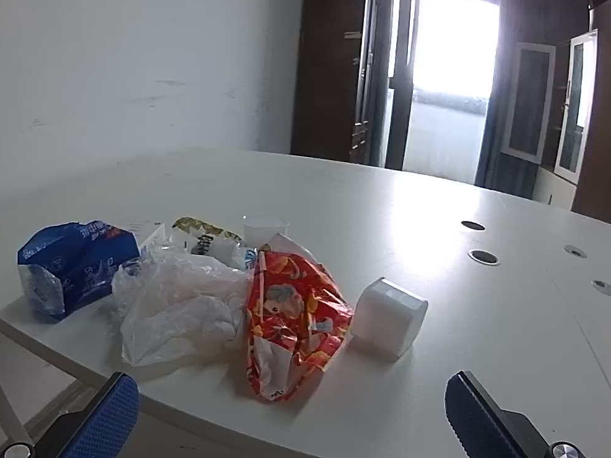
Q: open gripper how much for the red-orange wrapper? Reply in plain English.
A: The true width of the red-orange wrapper is 0.097m.
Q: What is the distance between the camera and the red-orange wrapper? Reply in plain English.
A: The estimated depth of the red-orange wrapper from the camera is 0.373m.
